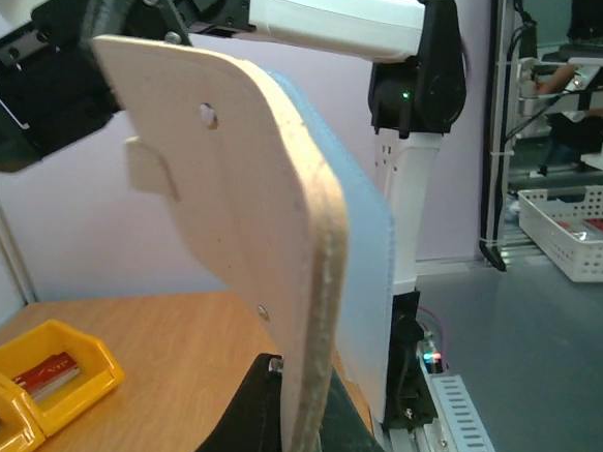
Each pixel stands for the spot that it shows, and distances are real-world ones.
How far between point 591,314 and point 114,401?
29.25 inches

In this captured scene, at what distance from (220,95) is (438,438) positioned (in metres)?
0.507

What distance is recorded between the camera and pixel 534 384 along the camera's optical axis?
0.533m

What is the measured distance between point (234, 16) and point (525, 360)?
22.50 inches

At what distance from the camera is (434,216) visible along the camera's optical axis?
0.822m

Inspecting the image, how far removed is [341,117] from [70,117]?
1.864 feet

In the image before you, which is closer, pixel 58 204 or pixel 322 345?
pixel 322 345

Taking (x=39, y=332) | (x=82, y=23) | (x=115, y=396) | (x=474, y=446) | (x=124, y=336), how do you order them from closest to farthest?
1. (x=82, y=23)
2. (x=474, y=446)
3. (x=115, y=396)
4. (x=39, y=332)
5. (x=124, y=336)

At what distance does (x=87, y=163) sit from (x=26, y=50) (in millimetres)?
624

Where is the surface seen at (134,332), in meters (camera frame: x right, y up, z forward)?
(-0.307, -0.196, 0.731)

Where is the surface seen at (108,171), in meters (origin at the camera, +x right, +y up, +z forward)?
(-0.384, 0.109, 0.791)

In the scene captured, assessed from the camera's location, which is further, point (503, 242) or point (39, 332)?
point (503, 242)

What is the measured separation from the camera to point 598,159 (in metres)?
1.220

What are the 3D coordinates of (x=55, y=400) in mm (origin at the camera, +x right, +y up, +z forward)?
(-368, -261, 584)

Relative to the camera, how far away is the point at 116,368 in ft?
1.906

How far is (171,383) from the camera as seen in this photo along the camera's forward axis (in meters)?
0.600

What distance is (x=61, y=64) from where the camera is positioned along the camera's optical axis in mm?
228

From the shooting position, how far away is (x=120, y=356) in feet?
2.201

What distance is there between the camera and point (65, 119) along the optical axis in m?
0.239

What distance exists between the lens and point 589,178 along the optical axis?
1143 mm

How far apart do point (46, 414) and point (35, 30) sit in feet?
1.598

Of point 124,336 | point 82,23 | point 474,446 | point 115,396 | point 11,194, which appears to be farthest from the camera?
point 11,194

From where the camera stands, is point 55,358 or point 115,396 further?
point 55,358
